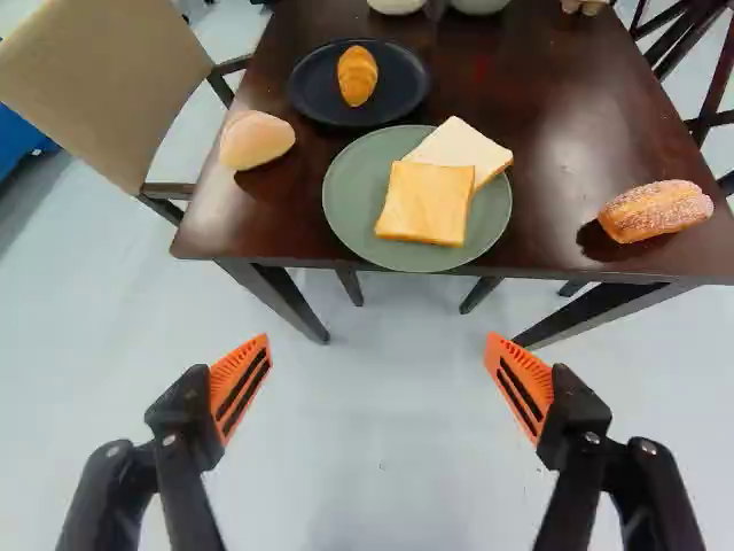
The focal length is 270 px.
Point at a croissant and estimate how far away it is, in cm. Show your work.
Pixel: (358, 71)
Edges: (352, 46), (363, 102)
Size in pixels = sqrt((363 - 352)**2 + (102 - 46)**2) = 57 px
Real size ~ 10.1 cm
Distance = focal length * real size / size in pixels = 270 * 10.1 / 57 = 47.8 cm
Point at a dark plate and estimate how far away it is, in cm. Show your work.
Pixel: (404, 80)
Edges: (288, 83), (429, 83)
Size in pixels = 429 - 288 = 141 px
Real size ~ 24.9 cm
Distance = focal length * real size / size in pixels = 270 * 24.9 / 141 = 47.7 cm
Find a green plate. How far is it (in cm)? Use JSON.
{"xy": [356, 183], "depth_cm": 39.5}
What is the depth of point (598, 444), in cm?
10.3
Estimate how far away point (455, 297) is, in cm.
110.4
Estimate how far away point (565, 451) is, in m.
0.103
